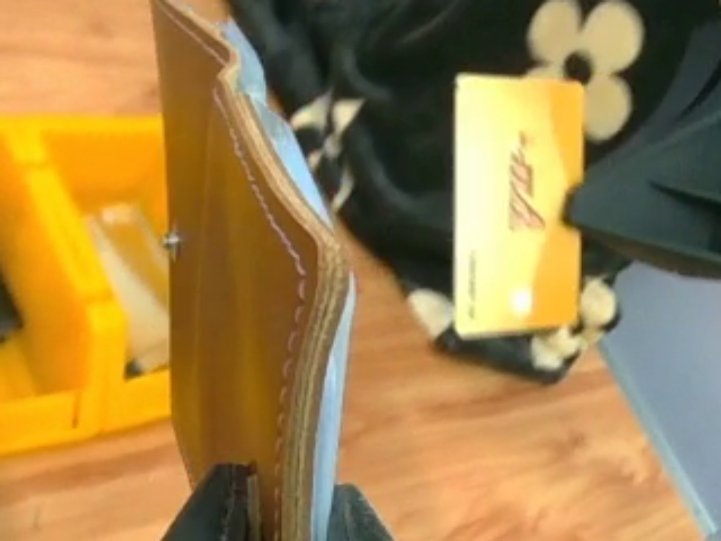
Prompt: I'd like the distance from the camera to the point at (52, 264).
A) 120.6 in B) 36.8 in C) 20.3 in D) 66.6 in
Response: C

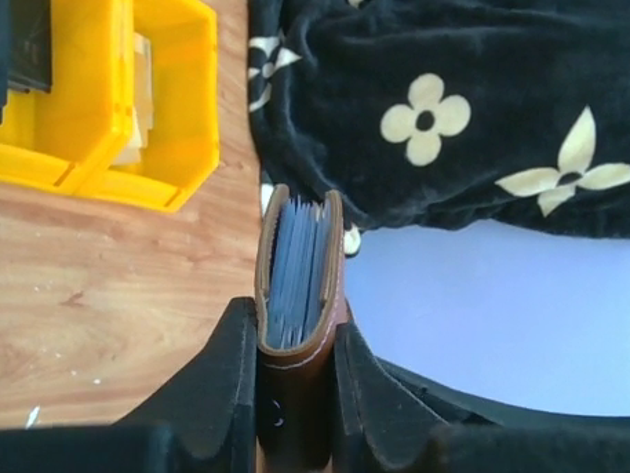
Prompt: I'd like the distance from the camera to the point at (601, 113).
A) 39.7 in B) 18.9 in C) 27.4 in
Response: C

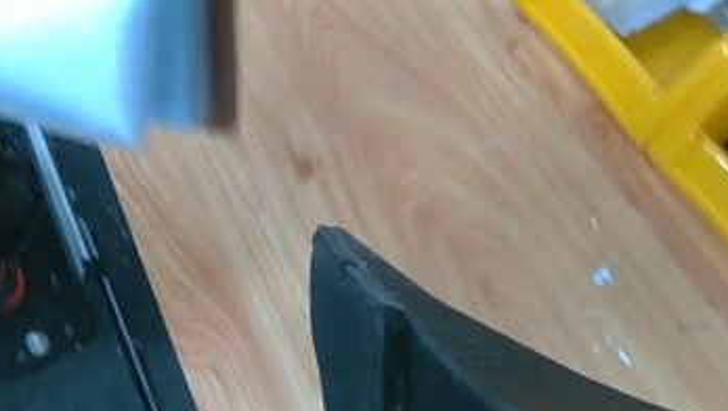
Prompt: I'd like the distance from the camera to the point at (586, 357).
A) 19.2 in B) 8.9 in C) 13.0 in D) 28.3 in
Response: A

